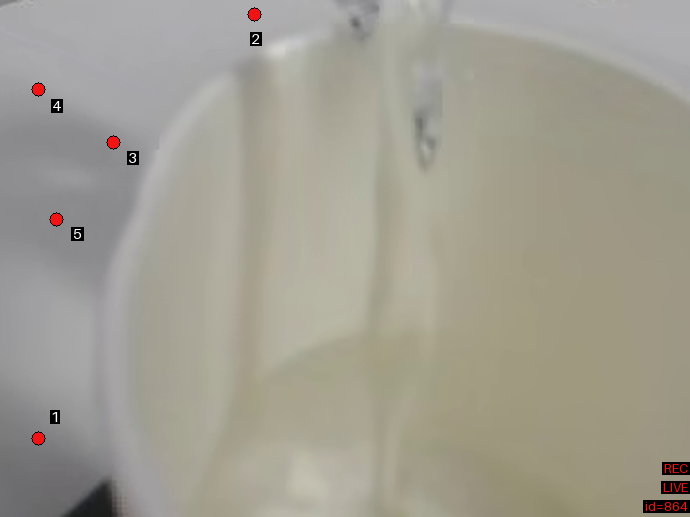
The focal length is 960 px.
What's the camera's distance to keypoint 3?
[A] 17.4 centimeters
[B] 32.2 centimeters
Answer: B
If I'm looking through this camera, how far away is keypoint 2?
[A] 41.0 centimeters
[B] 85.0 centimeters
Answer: A
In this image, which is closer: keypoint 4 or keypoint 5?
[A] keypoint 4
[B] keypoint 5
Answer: B
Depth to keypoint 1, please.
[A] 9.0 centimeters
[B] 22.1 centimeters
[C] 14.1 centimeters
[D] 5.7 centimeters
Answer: B
